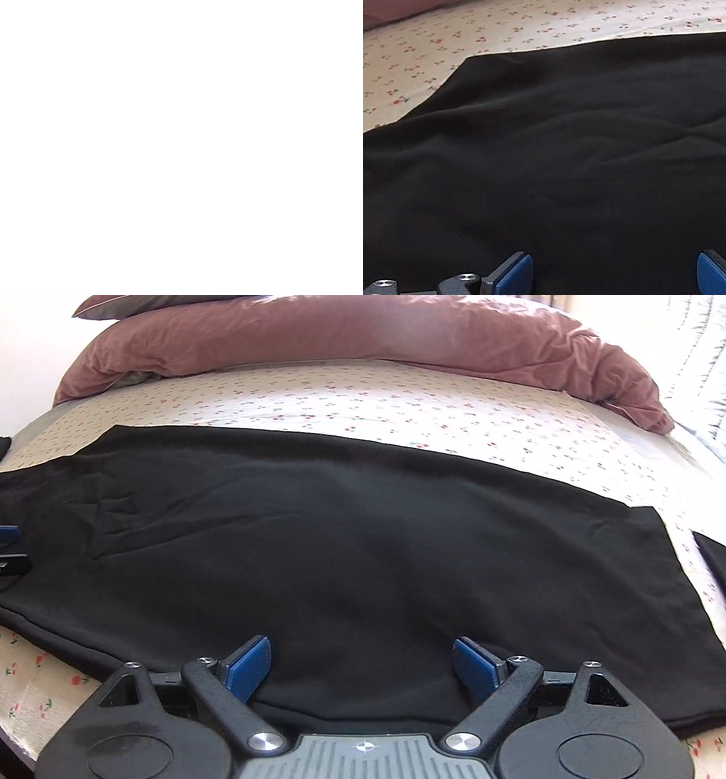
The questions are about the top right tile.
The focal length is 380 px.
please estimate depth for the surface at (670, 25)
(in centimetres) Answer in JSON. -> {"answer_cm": 38.7}
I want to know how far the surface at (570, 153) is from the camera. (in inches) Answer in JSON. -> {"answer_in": 8.5}
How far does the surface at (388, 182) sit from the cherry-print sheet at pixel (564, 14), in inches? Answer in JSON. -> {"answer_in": 13.4}
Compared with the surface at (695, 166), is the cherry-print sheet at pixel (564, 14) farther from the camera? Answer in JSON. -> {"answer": true}
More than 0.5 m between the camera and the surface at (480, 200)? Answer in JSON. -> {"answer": false}
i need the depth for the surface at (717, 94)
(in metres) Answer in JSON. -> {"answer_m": 0.244}
